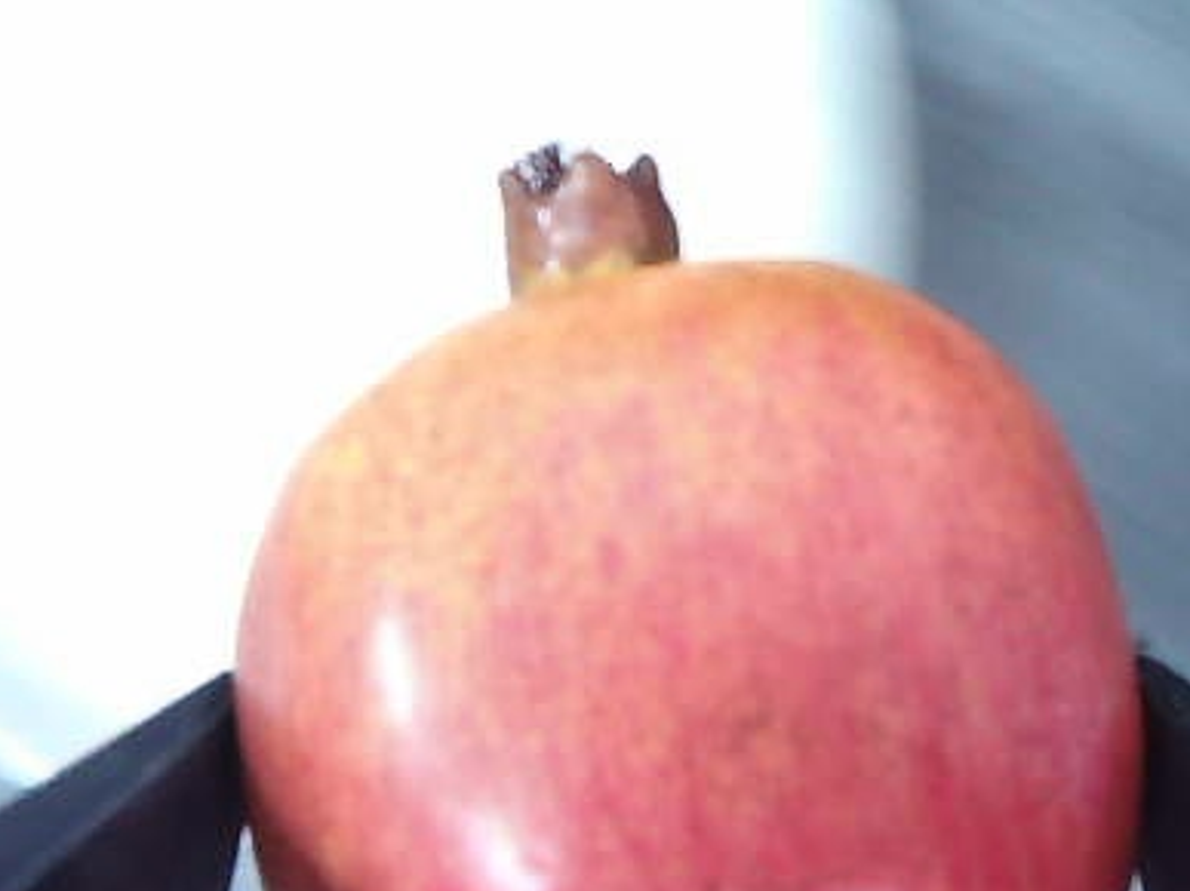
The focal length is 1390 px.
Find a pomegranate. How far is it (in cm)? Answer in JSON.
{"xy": [690, 677], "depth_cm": 9.1}
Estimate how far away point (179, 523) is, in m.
0.242
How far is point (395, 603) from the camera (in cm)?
9.6
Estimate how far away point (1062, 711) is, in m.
0.099
